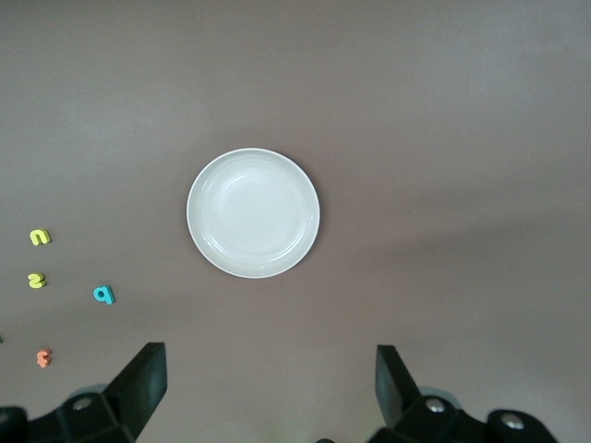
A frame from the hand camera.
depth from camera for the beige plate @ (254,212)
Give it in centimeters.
It's roughly 55.4 centimeters from the lens.
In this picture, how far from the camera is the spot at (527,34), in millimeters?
Roughly 503 millimeters from the viewpoint.
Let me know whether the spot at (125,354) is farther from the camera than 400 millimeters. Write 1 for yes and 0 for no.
1
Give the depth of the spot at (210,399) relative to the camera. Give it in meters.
Somewhere near 0.634 meters.
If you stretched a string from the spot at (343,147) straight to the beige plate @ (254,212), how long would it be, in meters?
Roughly 0.169 meters.
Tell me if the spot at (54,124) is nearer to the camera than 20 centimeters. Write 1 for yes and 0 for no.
0
